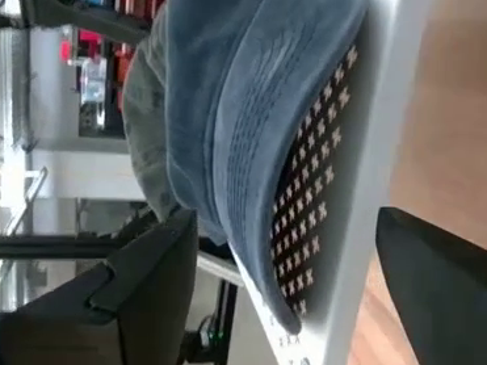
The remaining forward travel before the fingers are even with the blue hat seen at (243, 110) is 61mm.
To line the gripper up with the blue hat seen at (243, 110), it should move 11mm to the left and 14mm up.
